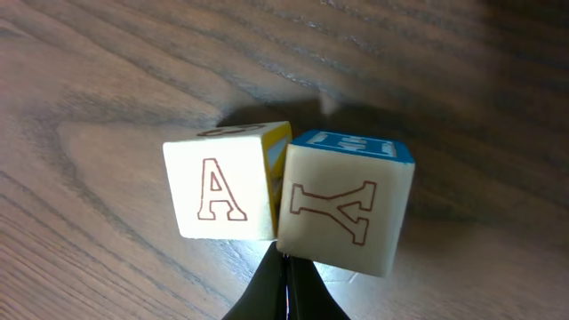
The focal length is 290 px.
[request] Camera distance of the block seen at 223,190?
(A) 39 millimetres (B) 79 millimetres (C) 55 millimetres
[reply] B
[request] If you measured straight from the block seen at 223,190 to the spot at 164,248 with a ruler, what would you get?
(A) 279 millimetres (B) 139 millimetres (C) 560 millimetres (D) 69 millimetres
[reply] D
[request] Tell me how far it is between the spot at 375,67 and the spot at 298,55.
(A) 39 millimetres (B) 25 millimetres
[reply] B
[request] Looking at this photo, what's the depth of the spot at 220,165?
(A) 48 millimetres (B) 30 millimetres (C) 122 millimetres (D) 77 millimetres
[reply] D
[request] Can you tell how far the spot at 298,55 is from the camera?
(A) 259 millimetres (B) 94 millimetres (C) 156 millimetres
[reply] B
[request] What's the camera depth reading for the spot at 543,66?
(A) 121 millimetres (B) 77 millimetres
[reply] B
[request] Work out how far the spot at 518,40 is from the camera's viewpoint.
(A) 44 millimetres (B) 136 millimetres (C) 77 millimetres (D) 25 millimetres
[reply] C
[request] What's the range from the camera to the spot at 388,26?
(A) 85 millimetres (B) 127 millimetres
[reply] A
